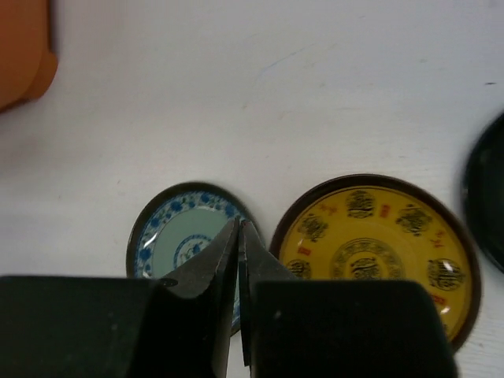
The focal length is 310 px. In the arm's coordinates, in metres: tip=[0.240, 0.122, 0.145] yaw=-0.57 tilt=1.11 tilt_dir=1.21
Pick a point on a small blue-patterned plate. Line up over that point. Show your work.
Small blue-patterned plate: pixel (186, 216)
Where the gripper would land: (301, 237)
Offset right in the picture ~ -0.117 m
Offset up in the picture ~ 0.022 m
Picture right, in the arm's axes = (cos(yaw), sin(yaw)) = (cos(-0.57), sin(-0.57)) = (0.842, -0.540)
Picture up, in the arm's axes = (-sin(yaw), cos(yaw)) = (0.540, 0.842)
Move = offset right * picture right + offset up * picture up = -0.117 * (0.842, -0.540) + 0.022 * (0.540, 0.842) = (-0.087, 0.082) m
Goal = tip + move = (0.240, 0.122) + (-0.087, 0.082) = (0.153, 0.204) m
Distance to move = sqrt((-0.087)**2 + 0.082**2) = 0.120 m
Already lined up (within 0.02 m)? 0.120 >= 0.02, so no
